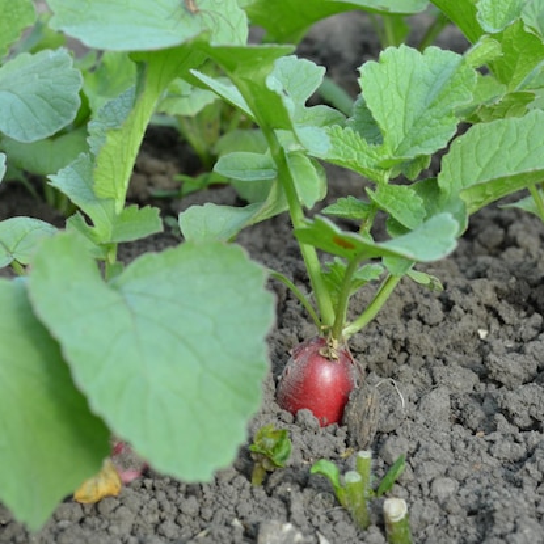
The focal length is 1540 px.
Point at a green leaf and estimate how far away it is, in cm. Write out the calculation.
Pixel: (163, 346)
Opposite edges: (53, 239), (244, 427)
Size in pixels = √((244 - 53)² + (427 - 239)²) = 268 px
Actual size ≈ 7.5 cm
Distance from the camera = focal length × actual size / size in pixels = 1540 × 7.5 / 268 = 43.1 cm
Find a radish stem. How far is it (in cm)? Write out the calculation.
Pixel: (357, 498)
Opposite edges: (350, 471), (363, 528)
Size in pixels = √((363 - 350)² + (528 - 471)²) = 58 px
Actual size ≈ 1.9 cm
Distance from the camera = focal length × actual size / size in pixels = 1540 × 1.9 / 58 = 50.4 cm
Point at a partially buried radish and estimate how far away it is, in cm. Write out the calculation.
Pixel: (317, 380)
Opposite edges: (308, 409), (330, 342)
Size in pixels = √((330 - 308)² + (409 - 342)²) = 71 px
Actual size ≈ 2.5 cm
Distance from the camera = focal length × actual size / size in pixels = 1540 × 2.5 / 71 = 54.2 cm
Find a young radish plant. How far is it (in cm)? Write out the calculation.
Pixel: (298, 182)
Opposite edges: (319, 421), (369, 62)
Size in pixels = √((369 - 319)² + (421 - 62)²) = 362 px
Actual size ≈ 12.3 cm
Distance from the camera = focal length × actual size / size in pixels = 1540 × 12.3 / 362 = 52.3 cm
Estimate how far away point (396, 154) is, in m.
0.52
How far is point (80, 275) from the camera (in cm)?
44.3
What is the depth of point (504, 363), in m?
0.57
